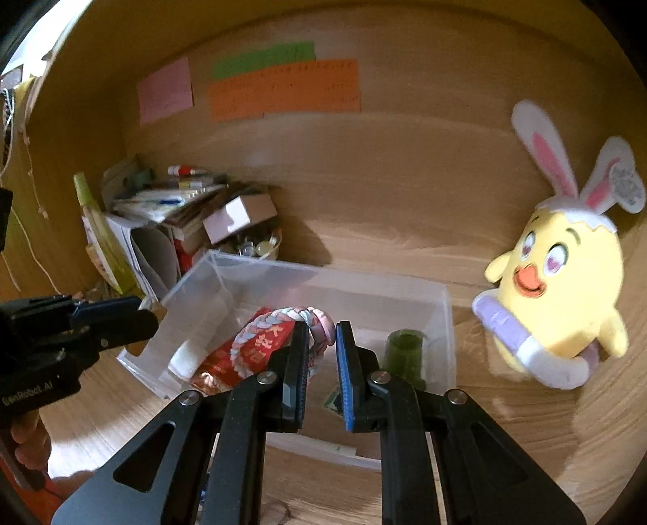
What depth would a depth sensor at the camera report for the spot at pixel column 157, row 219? 23.5 cm.
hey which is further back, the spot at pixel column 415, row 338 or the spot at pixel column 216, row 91 The spot at pixel column 216, row 91.
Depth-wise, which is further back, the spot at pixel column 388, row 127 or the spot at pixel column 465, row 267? The spot at pixel column 465, row 267.
